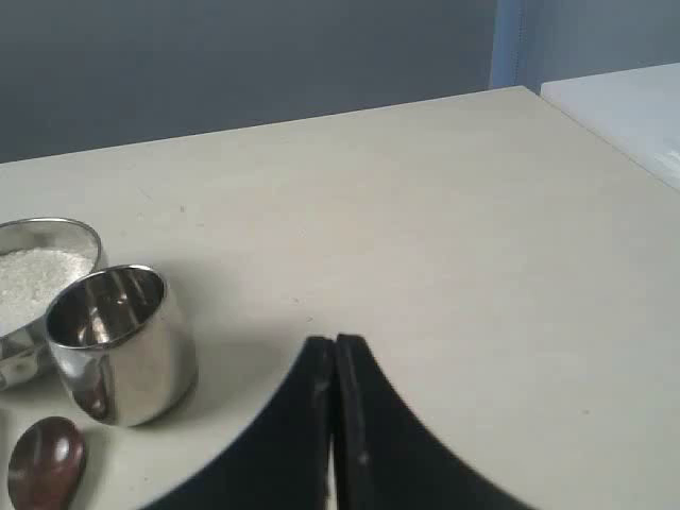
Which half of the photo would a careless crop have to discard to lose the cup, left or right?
Left
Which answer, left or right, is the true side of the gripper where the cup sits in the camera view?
Left
